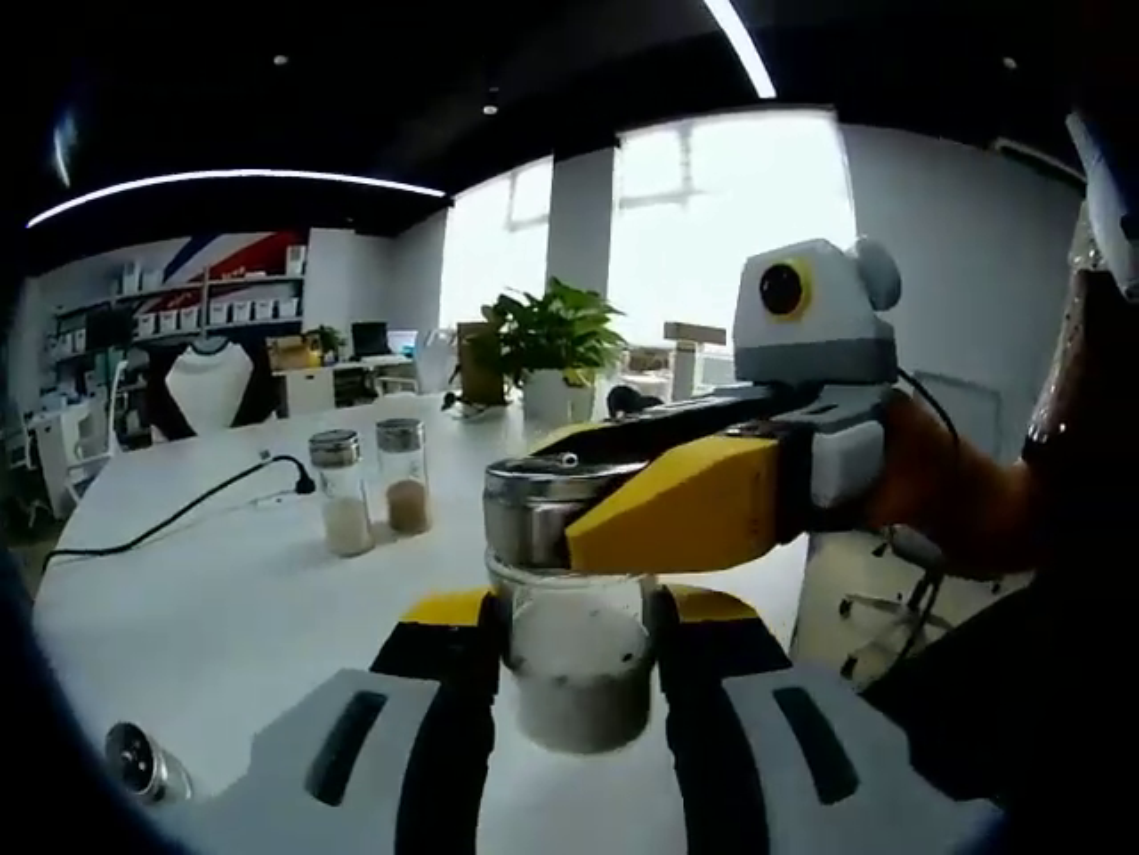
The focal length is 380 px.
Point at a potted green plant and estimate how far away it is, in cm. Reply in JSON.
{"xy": [547, 342], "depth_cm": 90.5}
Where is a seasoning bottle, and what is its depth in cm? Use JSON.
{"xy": [397, 435], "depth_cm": 35.9}
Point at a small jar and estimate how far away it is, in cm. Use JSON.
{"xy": [333, 449], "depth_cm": 30.0}
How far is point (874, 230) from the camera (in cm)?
144.1
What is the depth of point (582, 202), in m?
2.665
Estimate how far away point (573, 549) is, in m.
0.065
